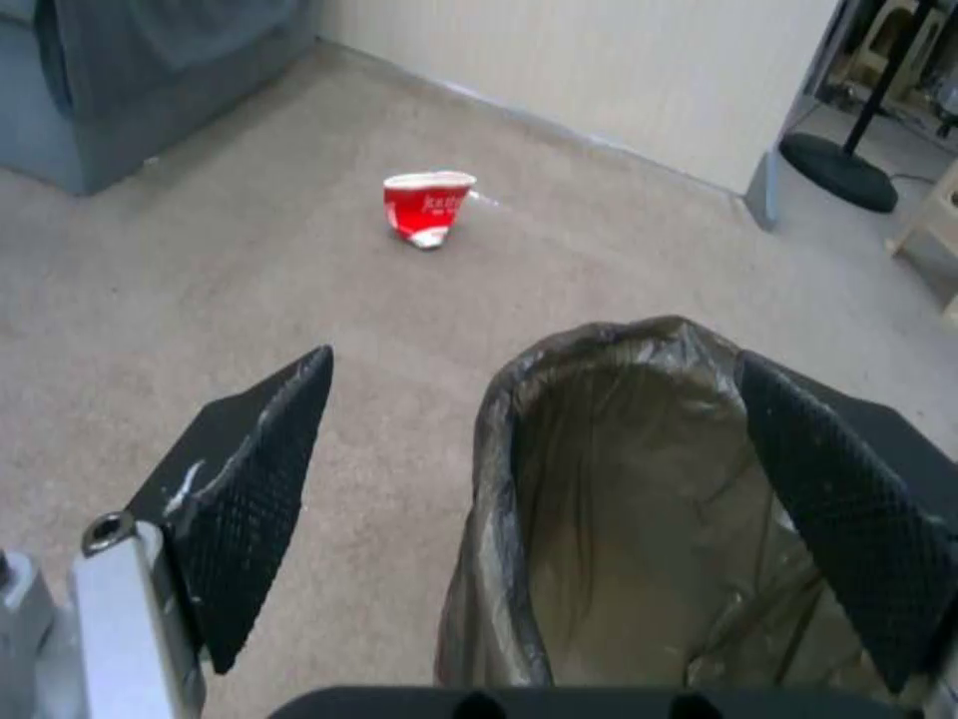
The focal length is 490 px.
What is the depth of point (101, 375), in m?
0.495
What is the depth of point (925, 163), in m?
2.244
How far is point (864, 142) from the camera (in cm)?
220.0
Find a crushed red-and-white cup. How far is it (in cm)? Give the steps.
Location: (420, 201)
Endpoints: (385, 210), (458, 210)
Apparent size = 458 − 385 = 73 px
Physical size ≈ 12.2 cm
Distance = focal length × physical size / apparent size = 490 × 12.2 / 73 = 81.9 cm
